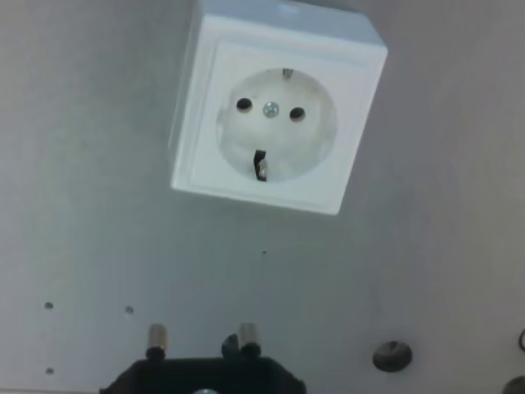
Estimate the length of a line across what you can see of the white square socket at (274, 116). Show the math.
True span ≈ 7.2 cm
Endpoints: (259, 202), (296, 2)
Apparent span = sqrt((296 - 259)^2 + (202 - 2)^2) = 203 px
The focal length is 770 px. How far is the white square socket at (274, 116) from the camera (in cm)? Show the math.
Distance from the camera = focal length * true span / apparent span = 770 * 7.2 / 203 = 27.3 cm
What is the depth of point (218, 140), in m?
0.256
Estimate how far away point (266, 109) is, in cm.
27.0
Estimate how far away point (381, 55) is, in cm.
24.5
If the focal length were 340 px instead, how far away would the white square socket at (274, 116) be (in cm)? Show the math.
Distance from the camera = focal length * true span / apparent span = 340 * 7.2 / 203 = 12.1 cm
